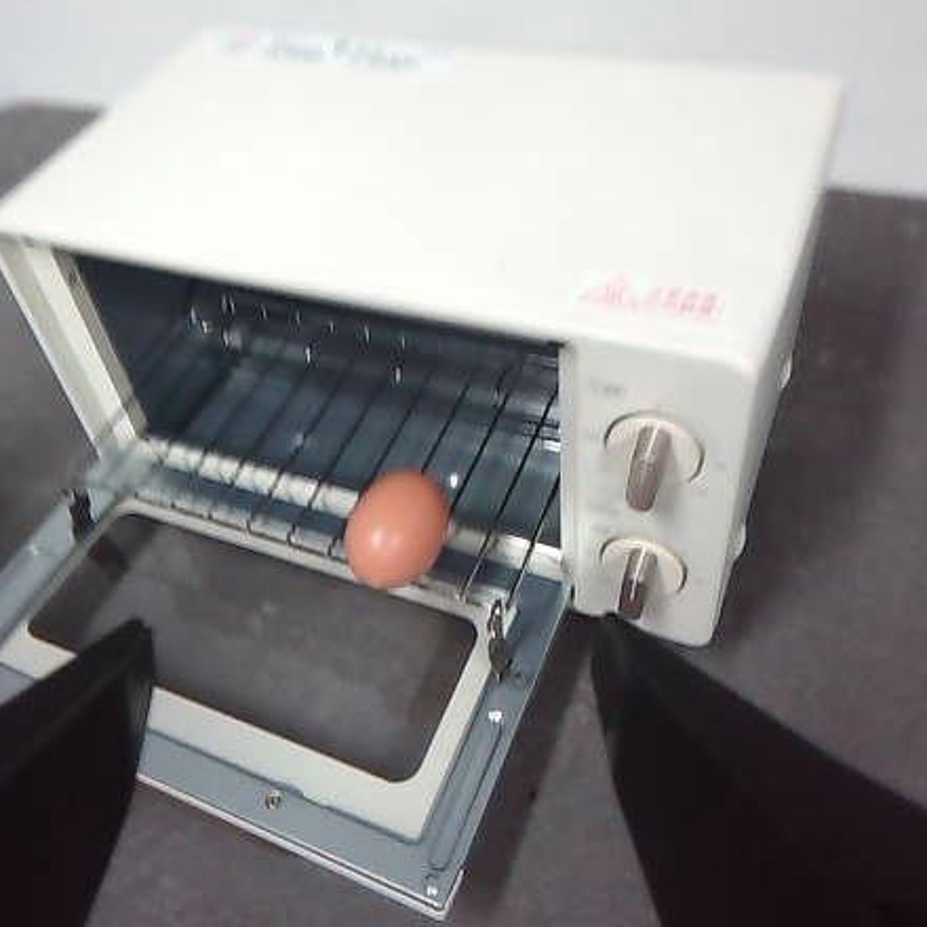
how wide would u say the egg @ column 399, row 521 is 4.4 centimetres.
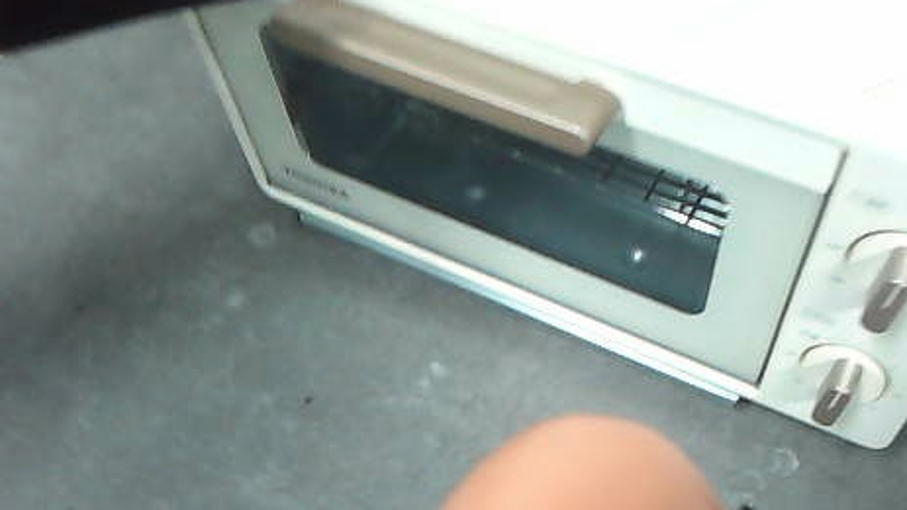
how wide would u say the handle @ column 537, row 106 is 2.4 centimetres.
